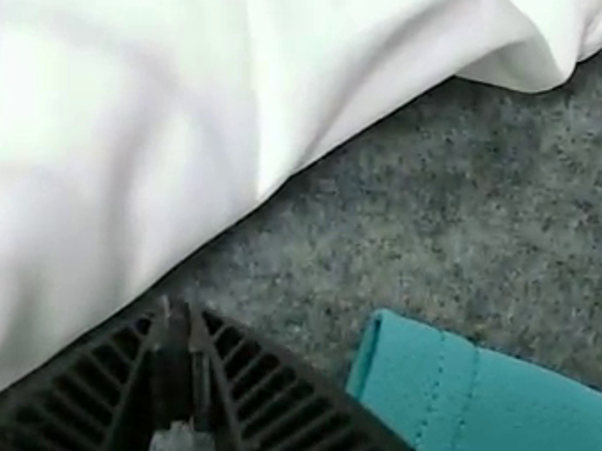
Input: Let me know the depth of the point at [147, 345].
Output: ~11.7 cm.
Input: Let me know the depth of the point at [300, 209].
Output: ~16.2 cm.
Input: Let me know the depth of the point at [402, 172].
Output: ~16.6 cm.
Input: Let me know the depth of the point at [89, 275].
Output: ~12.6 cm.
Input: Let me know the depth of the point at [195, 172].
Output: ~13.4 cm.
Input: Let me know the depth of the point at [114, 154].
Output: ~12.2 cm.
